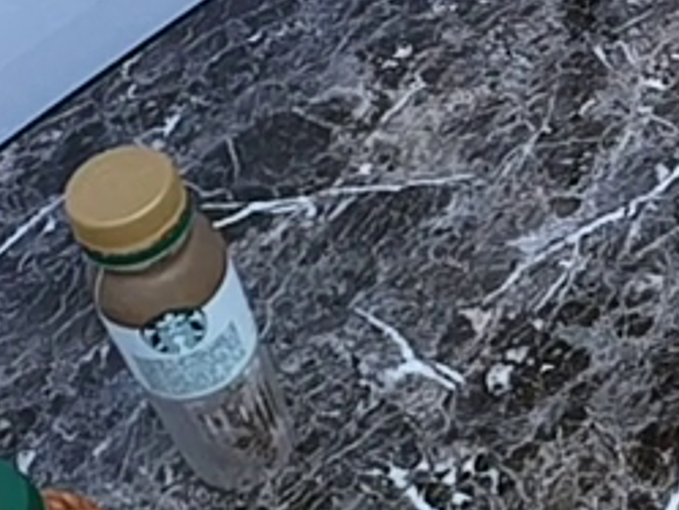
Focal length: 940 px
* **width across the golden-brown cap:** 3.9 cm
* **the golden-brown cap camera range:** 30.5 cm
